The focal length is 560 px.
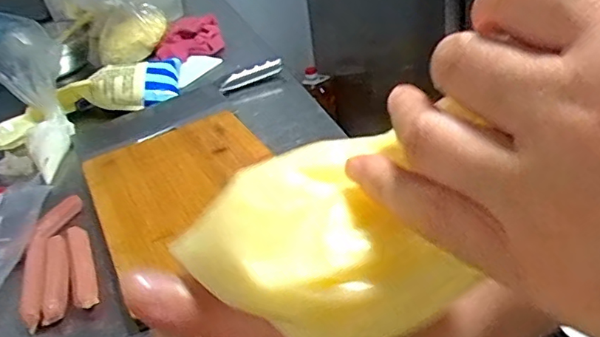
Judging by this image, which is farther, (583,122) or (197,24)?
(197,24)

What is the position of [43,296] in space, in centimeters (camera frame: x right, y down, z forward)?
(-21.9, 11.0, 47.9)

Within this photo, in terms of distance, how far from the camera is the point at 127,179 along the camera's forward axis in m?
0.632

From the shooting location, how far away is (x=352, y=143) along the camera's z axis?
217 mm

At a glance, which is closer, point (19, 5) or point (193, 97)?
point (193, 97)

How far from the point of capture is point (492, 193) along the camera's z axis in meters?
0.134

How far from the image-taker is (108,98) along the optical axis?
0.836m

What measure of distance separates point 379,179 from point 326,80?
2.241m

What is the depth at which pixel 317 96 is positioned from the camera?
91.47 inches

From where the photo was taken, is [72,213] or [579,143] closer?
[579,143]

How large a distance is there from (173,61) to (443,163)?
0.819 metres

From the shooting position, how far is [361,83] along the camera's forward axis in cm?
247.5

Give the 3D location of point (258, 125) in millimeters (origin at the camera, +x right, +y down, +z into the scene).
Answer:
(-54, -57, 743)

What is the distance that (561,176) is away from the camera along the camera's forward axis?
0.396ft

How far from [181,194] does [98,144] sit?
0.796 ft

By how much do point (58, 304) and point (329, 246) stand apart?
0.379m

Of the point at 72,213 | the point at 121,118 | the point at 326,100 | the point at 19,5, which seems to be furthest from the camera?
the point at 326,100

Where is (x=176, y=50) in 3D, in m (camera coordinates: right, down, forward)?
(-0.227, -0.217, 1.034)

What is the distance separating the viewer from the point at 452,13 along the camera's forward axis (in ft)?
3.681

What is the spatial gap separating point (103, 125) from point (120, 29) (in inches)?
13.44

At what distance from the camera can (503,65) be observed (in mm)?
137

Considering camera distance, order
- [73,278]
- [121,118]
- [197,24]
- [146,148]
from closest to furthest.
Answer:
[73,278]
[146,148]
[121,118]
[197,24]

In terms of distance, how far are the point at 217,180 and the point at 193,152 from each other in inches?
2.41
